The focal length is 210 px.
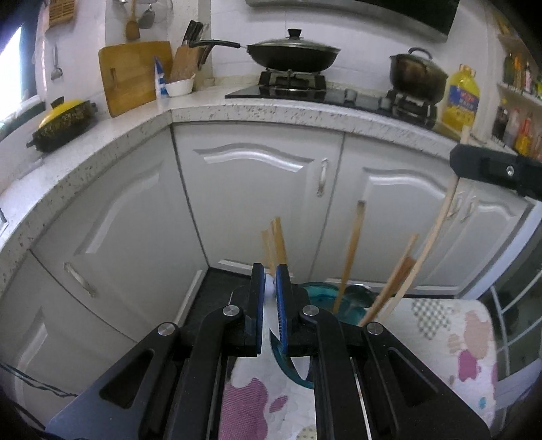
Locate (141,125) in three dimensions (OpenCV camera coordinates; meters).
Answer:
(-0.274, -0.208, 0.354)

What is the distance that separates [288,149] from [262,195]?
0.540 ft

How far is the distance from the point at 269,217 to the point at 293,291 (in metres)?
0.555

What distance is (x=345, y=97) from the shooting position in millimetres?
459

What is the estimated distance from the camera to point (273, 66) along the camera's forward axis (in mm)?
540

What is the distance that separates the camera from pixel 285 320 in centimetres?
7.6

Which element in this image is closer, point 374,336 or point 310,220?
point 374,336

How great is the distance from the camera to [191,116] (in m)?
0.445

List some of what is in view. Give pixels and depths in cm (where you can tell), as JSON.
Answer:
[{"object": "white spoon", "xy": [269, 288]}, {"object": "teal holder", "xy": [322, 294], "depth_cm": 23.4}, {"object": "speckled counter", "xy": [264, 112], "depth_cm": 41.1}, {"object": "patterned cloth", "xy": [440, 338]}]

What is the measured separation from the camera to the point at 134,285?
446 mm

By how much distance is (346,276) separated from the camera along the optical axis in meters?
0.213

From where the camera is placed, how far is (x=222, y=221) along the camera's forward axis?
0.706 metres

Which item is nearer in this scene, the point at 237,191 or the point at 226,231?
the point at 237,191

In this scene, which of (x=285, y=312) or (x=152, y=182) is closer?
(x=285, y=312)

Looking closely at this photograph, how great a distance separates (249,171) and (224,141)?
4.18 inches

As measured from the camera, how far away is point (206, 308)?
822mm

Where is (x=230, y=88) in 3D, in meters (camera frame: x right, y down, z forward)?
(-0.148, -0.521, 0.689)

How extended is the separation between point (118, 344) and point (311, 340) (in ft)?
1.825
